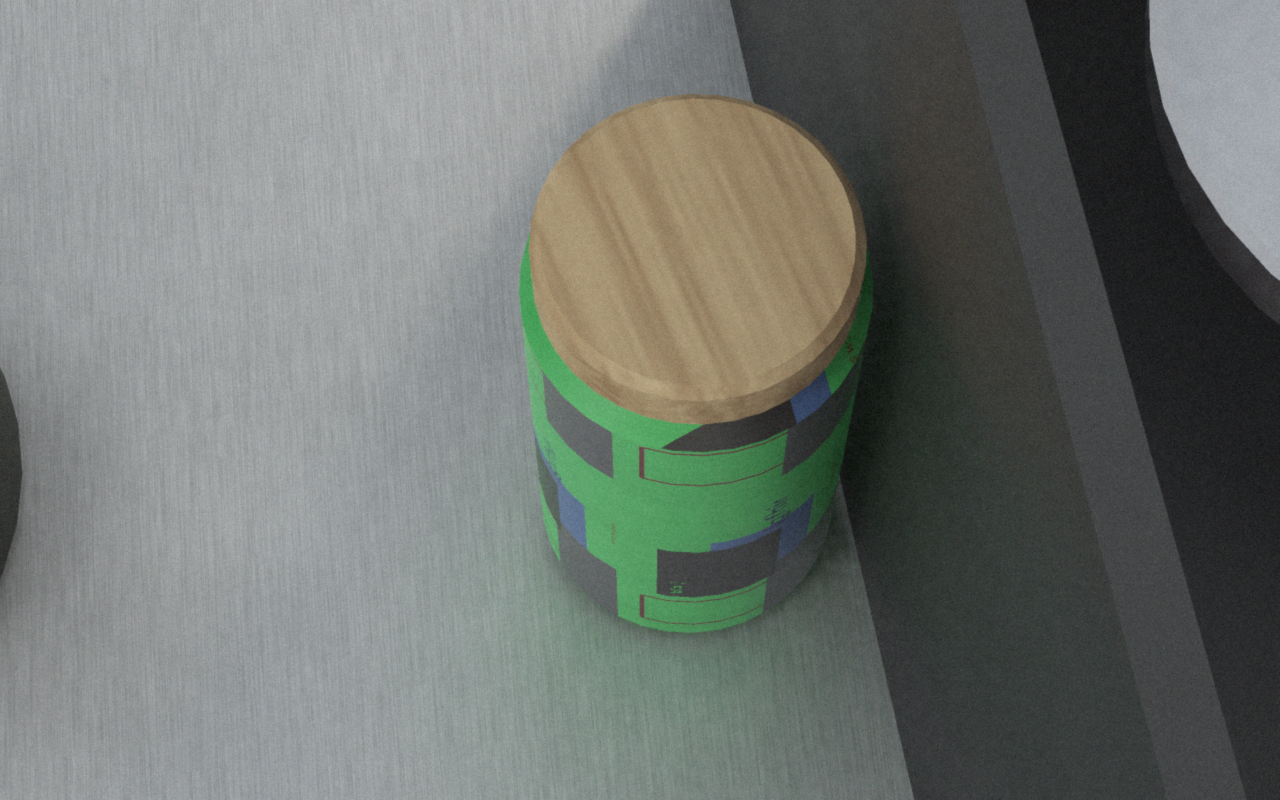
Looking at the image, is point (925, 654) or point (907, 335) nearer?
point (907, 335)

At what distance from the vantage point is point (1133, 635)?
349 millimetres

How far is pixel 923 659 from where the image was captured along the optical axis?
51.8 centimetres

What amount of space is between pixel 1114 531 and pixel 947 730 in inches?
6.19

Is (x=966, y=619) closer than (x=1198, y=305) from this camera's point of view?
Yes

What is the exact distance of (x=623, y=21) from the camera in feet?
2.074

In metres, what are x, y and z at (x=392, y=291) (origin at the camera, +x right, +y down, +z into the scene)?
(-0.056, -0.024, 0.607)

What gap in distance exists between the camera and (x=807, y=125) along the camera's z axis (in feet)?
1.791

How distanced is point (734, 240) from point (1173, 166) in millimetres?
96

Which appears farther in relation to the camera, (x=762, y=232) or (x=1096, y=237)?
(x=1096, y=237)

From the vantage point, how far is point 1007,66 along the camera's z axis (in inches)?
14.93

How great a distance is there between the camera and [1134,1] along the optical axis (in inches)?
24.83

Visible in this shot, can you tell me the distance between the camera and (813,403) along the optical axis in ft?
1.546

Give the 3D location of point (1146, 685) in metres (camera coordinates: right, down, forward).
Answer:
(0.065, 0.037, 0.346)

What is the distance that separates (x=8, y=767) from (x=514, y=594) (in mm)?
113

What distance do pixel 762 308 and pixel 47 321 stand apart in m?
0.213

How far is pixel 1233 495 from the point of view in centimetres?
58.6
